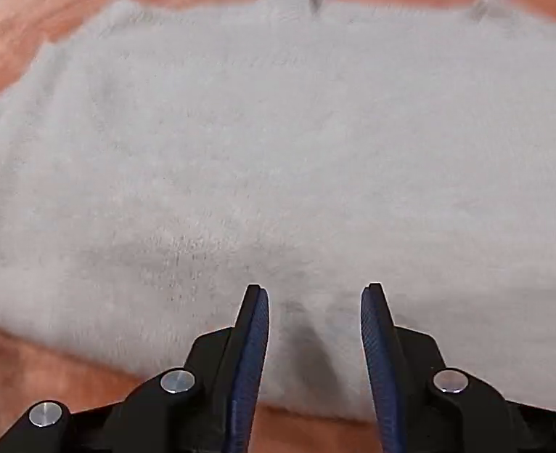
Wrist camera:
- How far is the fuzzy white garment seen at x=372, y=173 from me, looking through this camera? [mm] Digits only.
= 187
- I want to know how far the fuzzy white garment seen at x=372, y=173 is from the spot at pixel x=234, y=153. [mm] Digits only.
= 63
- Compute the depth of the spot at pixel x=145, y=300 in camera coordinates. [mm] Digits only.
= 169
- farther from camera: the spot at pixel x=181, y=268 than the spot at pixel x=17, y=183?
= No.
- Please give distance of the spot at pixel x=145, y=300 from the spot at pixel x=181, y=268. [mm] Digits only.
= 19
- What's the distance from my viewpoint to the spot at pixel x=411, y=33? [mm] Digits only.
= 270
